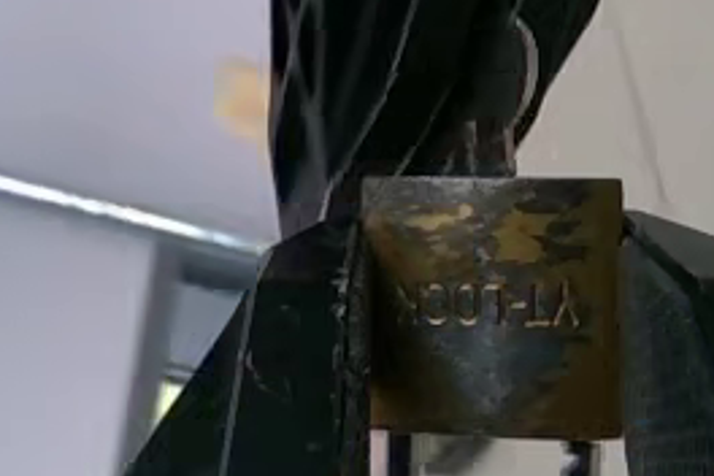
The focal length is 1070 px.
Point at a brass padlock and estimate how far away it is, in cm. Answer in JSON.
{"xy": [498, 315], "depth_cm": 9.4}
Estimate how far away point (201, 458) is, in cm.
6.5
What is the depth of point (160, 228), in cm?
95.9
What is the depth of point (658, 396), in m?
0.081
